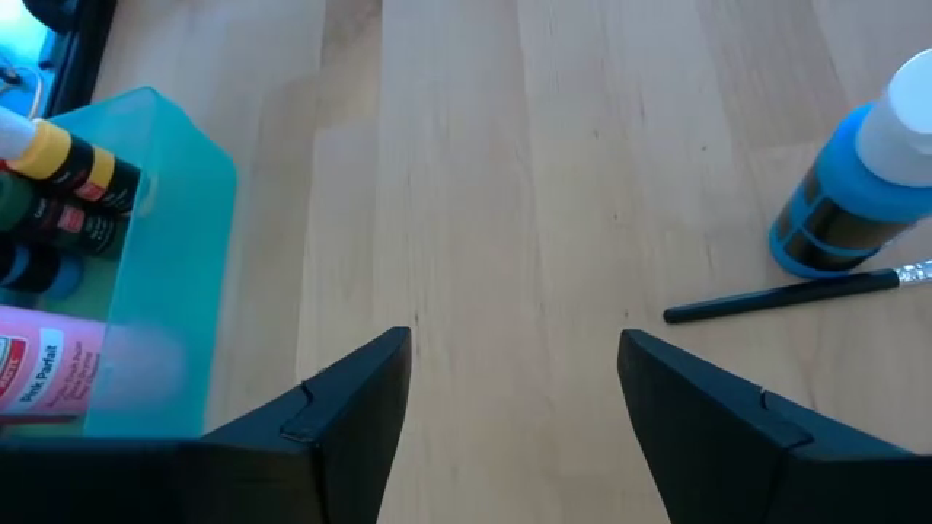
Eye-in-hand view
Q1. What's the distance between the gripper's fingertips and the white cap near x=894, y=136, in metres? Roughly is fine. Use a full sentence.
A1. The white cap near x=894, y=136 lies roughly 0.10 m from the fingertips.

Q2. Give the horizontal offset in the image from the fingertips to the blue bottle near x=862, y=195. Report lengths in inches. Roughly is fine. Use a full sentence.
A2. The side offset from the fingertips to the blue bottle near x=862, y=195 works out to 4 in to the right.

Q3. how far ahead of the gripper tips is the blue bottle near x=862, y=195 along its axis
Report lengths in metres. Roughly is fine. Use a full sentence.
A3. Ignoring sideways offset, the blue bottle near x=862, y=195 is ahead of the fingertips along the gripper's pointing direction by 0.03 m.

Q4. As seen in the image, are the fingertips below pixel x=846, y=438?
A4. No.

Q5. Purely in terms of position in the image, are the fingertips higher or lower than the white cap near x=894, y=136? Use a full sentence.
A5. The fingertips are lower in the image.

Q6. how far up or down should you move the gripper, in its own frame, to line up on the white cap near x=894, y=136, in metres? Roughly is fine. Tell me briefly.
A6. You'd move 0.05 m up.

